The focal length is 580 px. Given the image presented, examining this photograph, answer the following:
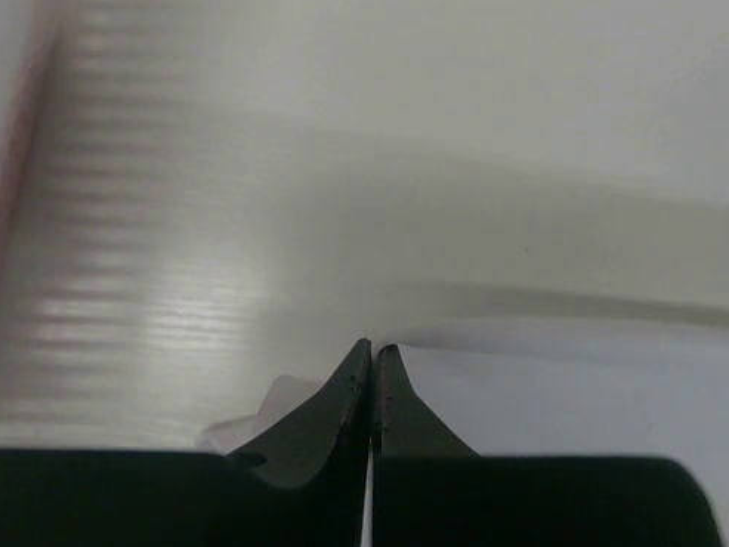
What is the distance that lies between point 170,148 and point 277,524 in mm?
234

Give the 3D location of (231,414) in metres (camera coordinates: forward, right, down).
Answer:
(0.256, -0.058, 0.062)

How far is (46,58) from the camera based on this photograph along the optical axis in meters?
0.247

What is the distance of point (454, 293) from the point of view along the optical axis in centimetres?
26.8

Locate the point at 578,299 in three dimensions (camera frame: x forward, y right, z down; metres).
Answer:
(0.275, 0.104, 0.012)

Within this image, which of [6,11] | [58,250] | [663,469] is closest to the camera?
[663,469]

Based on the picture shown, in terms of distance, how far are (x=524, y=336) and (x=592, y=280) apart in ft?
0.144

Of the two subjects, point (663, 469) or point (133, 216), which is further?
point (133, 216)

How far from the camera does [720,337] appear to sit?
11.13 inches

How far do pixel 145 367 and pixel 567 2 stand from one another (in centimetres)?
25.9

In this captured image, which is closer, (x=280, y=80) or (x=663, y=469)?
(x=663, y=469)

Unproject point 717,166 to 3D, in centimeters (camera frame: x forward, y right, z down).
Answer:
(28.5, 18.0, -5.5)

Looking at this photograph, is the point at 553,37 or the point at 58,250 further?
the point at 553,37

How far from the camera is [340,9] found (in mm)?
265

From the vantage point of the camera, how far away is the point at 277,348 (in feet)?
0.849

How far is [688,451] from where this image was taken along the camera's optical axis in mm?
280

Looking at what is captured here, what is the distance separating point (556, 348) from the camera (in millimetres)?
273

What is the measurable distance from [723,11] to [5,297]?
36.5cm

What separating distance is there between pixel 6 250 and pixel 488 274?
20.8cm

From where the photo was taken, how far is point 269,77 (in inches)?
10.28

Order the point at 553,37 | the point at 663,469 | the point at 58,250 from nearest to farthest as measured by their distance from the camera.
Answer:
the point at 663,469 → the point at 58,250 → the point at 553,37

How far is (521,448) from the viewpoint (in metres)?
0.270

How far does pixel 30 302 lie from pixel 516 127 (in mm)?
228
